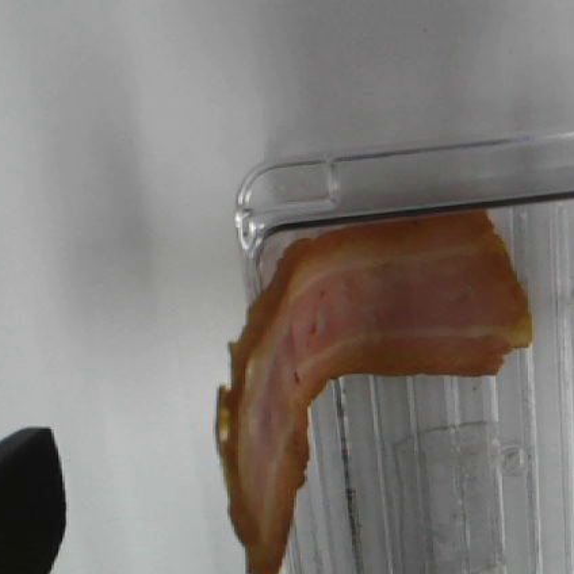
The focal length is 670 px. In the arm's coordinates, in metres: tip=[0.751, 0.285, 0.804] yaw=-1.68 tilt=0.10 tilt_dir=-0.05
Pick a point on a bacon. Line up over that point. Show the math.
Bacon: at (413, 297)
Where the gripper would land: (325, 359)
Offset right in the picture ≈ 0.025 m
Offset up in the picture ≈ 0.014 m
Picture right, in the arm's axes = (cos(yaw), sin(yaw)) = (cos(-1.68), sin(-1.68)) = (-0.109, -0.994)
Picture up, in the arm's axes = (-sin(yaw), cos(yaw)) = (0.994, -0.109)
Move = offset right × picture right + offset up × picture up = 0.025 × (-0.109, -0.994) + 0.014 × (0.994, -0.109) = (0.011, -0.026) m
Target = tip + move = (0.751, 0.285) + (0.011, -0.026) = (0.762, 0.259) m
Length of the move = √(0.011² + (-0.026)²) = 0.028 m
Lined up before moving (within 0.02 m)? 0.028 ≥ 0.02, so no
